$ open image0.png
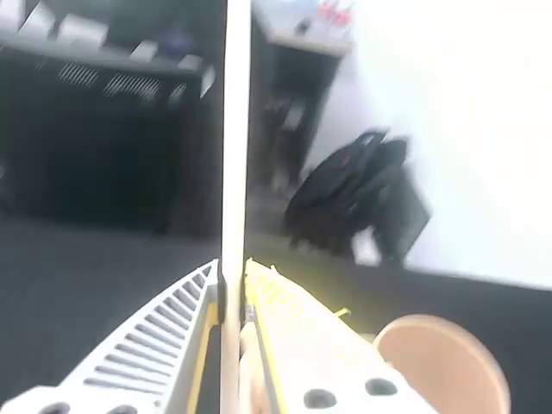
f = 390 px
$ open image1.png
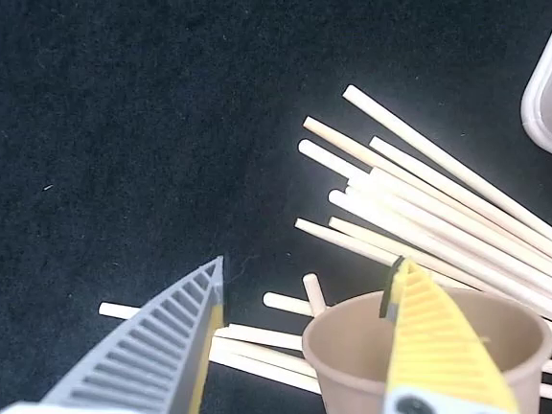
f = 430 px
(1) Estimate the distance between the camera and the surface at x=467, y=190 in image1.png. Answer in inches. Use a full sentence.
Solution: The image puts the surface at x=467, y=190 in image1.png at a depth of 7.2 inches.
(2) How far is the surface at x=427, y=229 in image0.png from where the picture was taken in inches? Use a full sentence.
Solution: The range from the camera to the surface at x=427, y=229 in image0.png is 45.7 inches.
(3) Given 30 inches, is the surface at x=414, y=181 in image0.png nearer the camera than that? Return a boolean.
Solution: false
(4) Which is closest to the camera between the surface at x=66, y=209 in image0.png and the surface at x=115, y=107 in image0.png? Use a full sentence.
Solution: Comparing the surface at x=66, y=209 in image0.png and the surface at x=115, y=107 in image0.png, the smaller distance from the camera belongs to the surface at x=115, y=107 in image0.png.
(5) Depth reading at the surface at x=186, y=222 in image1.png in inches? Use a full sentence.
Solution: Looking through the camera, the surface at x=186, y=222 in image1.png is about 7.0 inches away.
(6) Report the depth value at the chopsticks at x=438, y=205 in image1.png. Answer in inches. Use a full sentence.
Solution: The z-distance from the camera to the chopsticks at x=438, y=205 in image1.png is 7.0 inches.
